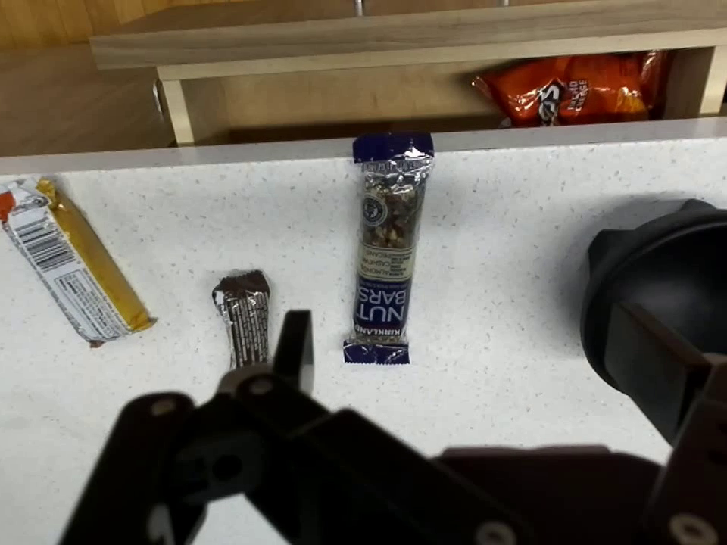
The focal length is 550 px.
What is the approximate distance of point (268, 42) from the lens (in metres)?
0.34

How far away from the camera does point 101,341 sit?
1.262ft

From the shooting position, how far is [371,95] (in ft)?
1.49

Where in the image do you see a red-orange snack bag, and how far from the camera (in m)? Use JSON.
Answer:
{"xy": [578, 90], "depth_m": 0.389}

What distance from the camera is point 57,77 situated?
77.2 cm

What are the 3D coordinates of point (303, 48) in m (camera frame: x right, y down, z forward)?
(-0.037, -0.138, 0.338)

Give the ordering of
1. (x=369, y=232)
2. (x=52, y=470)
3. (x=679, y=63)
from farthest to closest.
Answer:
(x=52, y=470) → (x=679, y=63) → (x=369, y=232)

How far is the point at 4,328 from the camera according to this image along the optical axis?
40.7 cm

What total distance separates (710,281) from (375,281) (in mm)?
194

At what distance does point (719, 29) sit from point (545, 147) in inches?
5.13

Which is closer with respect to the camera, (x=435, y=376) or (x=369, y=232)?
(x=369, y=232)

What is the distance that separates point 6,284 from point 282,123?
24.2 centimetres

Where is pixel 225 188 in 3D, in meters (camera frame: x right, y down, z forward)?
(-0.085, -0.052, 0.338)

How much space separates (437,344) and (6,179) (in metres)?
0.30

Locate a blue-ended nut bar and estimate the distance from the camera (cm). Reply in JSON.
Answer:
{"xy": [387, 250], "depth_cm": 33.4}

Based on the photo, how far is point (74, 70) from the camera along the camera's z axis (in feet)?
2.70

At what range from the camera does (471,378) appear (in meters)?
0.41

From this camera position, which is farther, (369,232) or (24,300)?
(24,300)

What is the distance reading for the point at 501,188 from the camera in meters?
0.33

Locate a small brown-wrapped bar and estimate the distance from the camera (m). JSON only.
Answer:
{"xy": [245, 318], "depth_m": 0.357}
